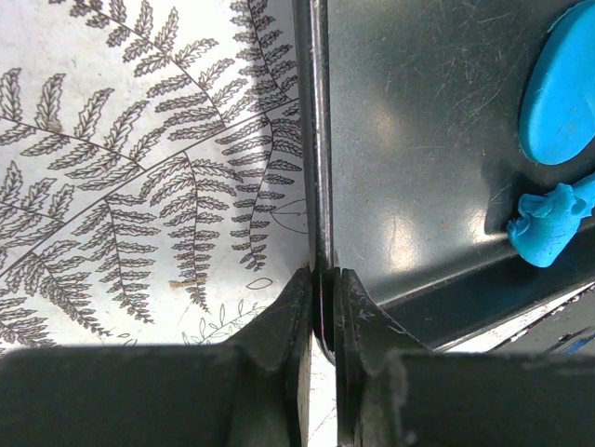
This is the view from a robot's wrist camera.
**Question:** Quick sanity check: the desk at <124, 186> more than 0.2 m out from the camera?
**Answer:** No.

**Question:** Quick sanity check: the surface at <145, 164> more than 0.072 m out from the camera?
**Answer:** Yes.

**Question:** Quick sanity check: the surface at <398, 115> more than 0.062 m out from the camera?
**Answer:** Yes.

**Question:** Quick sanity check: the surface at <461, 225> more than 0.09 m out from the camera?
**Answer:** Yes.

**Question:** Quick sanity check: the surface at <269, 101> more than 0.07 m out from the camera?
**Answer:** Yes.

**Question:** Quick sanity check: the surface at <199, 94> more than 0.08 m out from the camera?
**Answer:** Yes.

